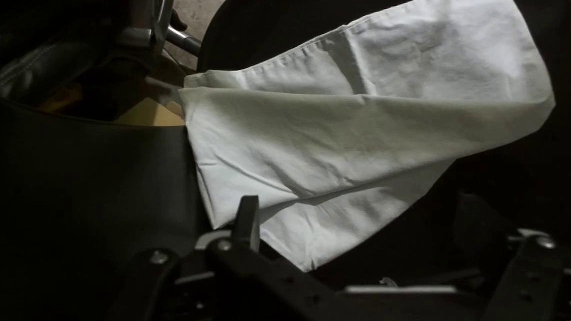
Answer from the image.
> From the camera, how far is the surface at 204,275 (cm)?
Maybe 11.2 cm.
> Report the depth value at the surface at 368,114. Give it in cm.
38.0 cm or so.
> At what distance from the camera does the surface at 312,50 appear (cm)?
That's 37.7 cm.
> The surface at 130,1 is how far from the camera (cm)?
It's about 52.8 cm away.
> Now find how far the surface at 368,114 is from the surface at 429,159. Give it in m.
My estimate is 0.077 m.
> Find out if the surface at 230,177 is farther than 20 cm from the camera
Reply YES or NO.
YES
